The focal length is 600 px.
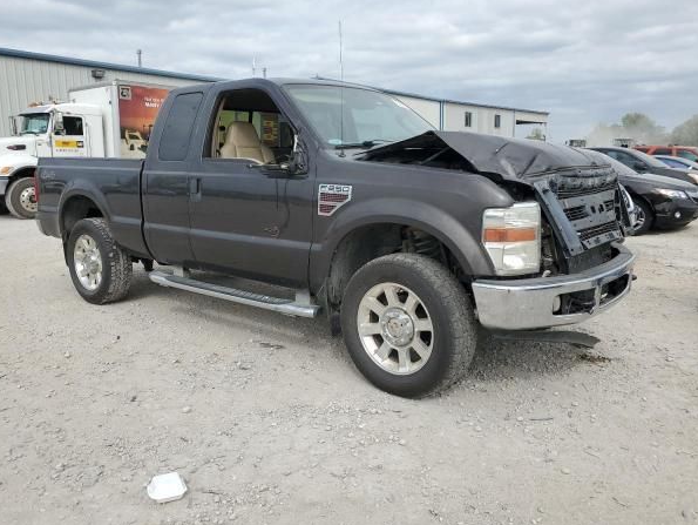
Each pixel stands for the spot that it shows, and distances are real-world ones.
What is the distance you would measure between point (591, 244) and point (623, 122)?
282 feet

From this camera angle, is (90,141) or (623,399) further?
(90,141)

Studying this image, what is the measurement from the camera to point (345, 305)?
379cm

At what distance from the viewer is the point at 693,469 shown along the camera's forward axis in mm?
2831

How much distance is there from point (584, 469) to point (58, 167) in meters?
5.37

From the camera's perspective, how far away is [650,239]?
9.78 metres

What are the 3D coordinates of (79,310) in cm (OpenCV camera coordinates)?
(-251, 45, 557)

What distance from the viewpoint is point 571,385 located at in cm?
379

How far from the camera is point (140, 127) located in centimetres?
1565

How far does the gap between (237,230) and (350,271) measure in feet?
3.01

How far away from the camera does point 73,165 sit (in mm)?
5758

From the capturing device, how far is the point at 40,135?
13633mm

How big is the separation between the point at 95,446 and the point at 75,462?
16cm

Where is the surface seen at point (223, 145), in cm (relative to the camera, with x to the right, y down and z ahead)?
(-100, -94, 479)

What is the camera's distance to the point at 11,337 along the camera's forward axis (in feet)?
15.7

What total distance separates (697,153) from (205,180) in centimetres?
1772

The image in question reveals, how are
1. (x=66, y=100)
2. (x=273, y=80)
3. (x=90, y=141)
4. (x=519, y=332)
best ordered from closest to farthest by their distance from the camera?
(x=519, y=332) → (x=273, y=80) → (x=90, y=141) → (x=66, y=100)

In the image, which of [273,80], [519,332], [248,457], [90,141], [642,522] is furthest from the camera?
[90,141]

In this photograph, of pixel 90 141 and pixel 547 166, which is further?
pixel 90 141

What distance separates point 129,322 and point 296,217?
6.95ft

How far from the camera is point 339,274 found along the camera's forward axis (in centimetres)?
403

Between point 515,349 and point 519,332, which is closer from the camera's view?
point 519,332

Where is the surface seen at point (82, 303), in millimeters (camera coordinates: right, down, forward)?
(-2588, 399, 5814)
